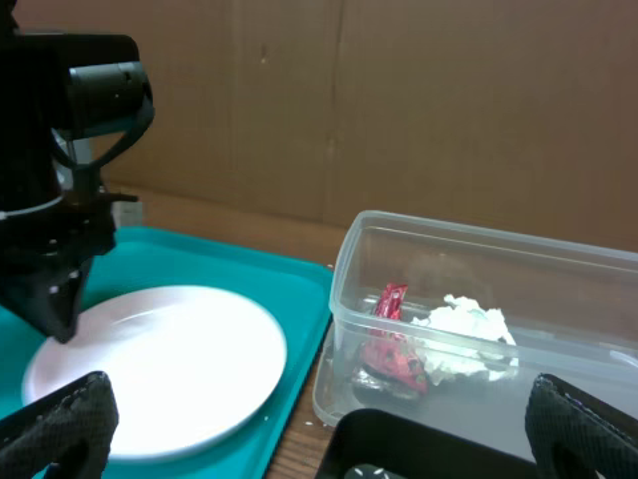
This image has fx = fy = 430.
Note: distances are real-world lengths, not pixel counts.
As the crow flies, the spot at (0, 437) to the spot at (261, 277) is 42.3 centimetres.
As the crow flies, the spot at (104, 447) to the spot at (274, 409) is 24.4 centimetres.
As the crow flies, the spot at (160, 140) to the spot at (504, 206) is 51.6 centimetres.
